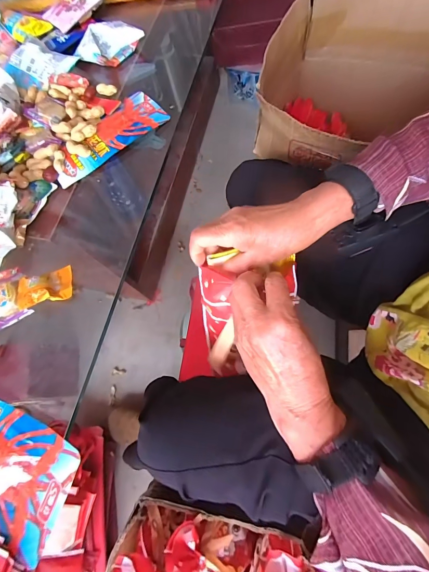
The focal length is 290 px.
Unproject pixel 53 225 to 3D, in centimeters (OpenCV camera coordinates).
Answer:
(-23.9, -9.5, 42.3)

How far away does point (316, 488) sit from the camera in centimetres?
26.3

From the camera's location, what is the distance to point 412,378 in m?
0.32

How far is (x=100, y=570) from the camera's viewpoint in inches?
26.41

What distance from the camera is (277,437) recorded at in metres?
0.29

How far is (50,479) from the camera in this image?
30.1 centimetres

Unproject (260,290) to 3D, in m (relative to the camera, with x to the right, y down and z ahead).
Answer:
(0.049, 0.000, 0.313)

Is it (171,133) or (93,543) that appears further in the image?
(171,133)

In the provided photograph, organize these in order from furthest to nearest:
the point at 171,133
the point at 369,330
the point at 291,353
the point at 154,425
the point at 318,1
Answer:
the point at 171,133
the point at 318,1
the point at 369,330
the point at 154,425
the point at 291,353

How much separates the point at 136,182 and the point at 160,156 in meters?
0.13

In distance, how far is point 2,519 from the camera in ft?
1.00

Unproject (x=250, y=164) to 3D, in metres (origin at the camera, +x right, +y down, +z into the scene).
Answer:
(0.062, -0.212, 0.475)

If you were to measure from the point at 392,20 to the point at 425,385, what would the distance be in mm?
731

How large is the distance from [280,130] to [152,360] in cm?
64.0

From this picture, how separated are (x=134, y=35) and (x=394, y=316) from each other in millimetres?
602

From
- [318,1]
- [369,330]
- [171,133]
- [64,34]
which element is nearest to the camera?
[369,330]

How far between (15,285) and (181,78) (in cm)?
76.7

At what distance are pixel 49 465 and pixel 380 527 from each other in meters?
0.29

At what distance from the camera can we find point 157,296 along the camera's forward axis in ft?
2.80

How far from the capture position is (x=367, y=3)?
542 mm

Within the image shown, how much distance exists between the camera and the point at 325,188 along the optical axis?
0.959ft

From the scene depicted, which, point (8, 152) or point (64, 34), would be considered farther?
point (64, 34)

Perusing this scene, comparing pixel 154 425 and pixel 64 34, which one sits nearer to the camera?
pixel 154 425
